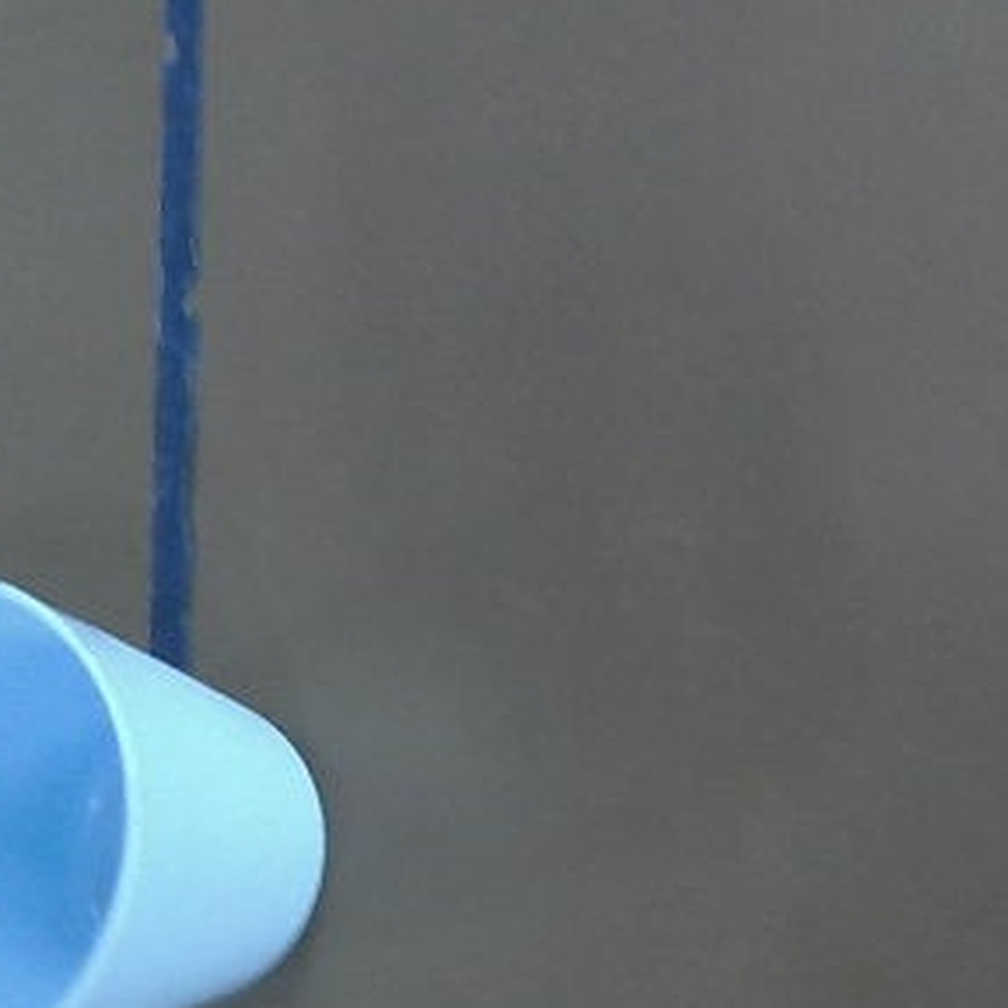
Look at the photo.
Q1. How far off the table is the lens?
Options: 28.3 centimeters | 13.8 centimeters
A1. 28.3 centimeters

